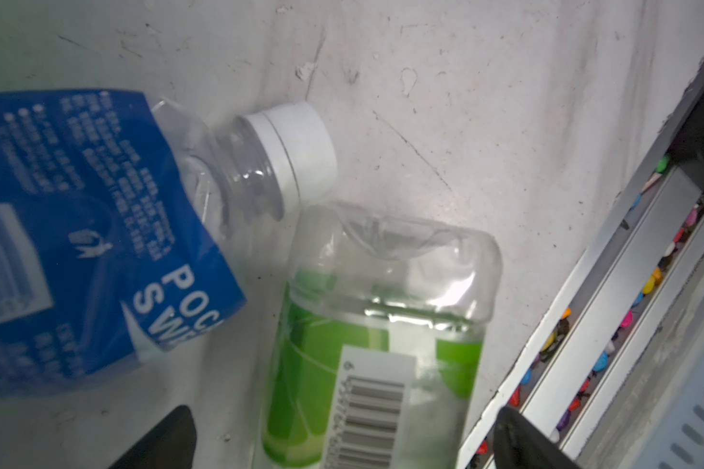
- A scanner reads this picture one horizontal line at a time, beginning with the bottom line. Which of the blue-label bottle seen at [43, 238] or the green-label bottle seen at [374, 356] does it reach first?
= the green-label bottle
- Someone named the side of the blue-label bottle seen at [43, 238] that the green-label bottle seen at [374, 356] is on and got it right. Which side did they name, left or right?
= right
- Sweeping a sheet leftward across the whole view, which ends up covered last: the blue-label bottle seen at [43, 238] or the green-label bottle seen at [374, 356]?
= the blue-label bottle
- If the picture loses rows of pixels from its top, does the blue-label bottle seen at [43, 238] outlast the green-label bottle seen at [374, 356]?
= no
